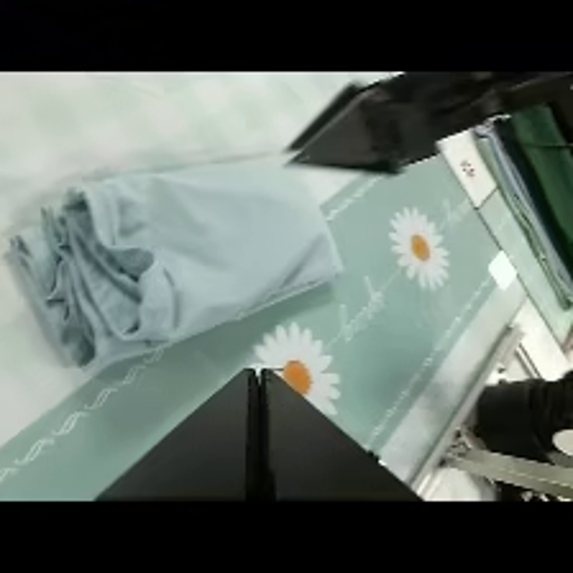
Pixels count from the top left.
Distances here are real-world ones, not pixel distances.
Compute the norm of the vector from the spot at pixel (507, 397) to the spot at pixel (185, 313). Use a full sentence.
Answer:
Between the spot at pixel (507, 397) and the spot at pixel (185, 313), the distance is 46.8 cm.
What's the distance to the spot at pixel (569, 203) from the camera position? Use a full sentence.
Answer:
The photo places the spot at pixel (569, 203) at a depth of 104.7 cm.
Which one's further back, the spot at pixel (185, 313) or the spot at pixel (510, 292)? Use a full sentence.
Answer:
Given the spot at pixel (185, 313) and the spot at pixel (510, 292), the farther one from the lens is the spot at pixel (510, 292).
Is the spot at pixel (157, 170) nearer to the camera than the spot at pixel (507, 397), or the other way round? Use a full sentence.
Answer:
For the spot at pixel (507, 397) versus the spot at pixel (157, 170), closer to the camera is the spot at pixel (157, 170).
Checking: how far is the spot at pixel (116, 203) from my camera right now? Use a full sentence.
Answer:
The scene depth at the spot at pixel (116, 203) is 53.2 cm.
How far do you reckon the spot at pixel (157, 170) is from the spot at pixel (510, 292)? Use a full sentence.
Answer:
Measured in 3D, the distance from the spot at pixel (157, 170) to the spot at pixel (510, 292) is 61.6 cm.
